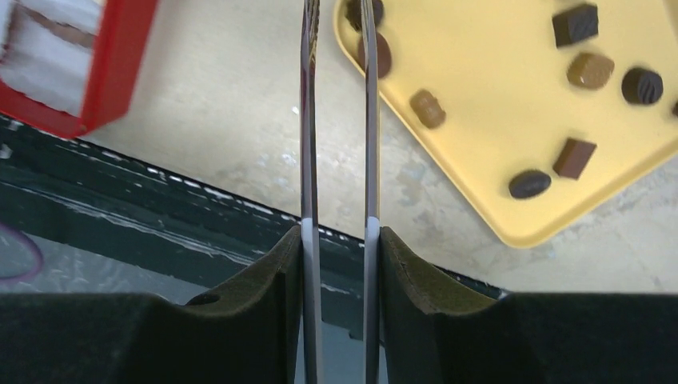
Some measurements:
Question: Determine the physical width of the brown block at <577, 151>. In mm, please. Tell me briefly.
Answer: The brown block at <577, 151> is approximately 25 millimetres in width.

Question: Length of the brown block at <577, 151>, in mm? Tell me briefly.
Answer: The overall length of the brown block at <577, 151> works out to 35 millimetres.

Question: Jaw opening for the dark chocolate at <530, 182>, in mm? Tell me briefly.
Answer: The dark chocolate at <530, 182> is approximately 24 millimetres in width.

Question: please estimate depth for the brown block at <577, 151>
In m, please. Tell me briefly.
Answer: The distance between the lens and the brown block at <577, 151> is 0.310 metres.

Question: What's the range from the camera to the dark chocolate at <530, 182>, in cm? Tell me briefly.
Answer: The dark chocolate at <530, 182> has a depth from the camera of 31.7 centimetres.

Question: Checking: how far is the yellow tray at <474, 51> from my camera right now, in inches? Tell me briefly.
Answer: Relative to the camera, the yellow tray at <474, 51> sits at a depth of 11.1 inches.

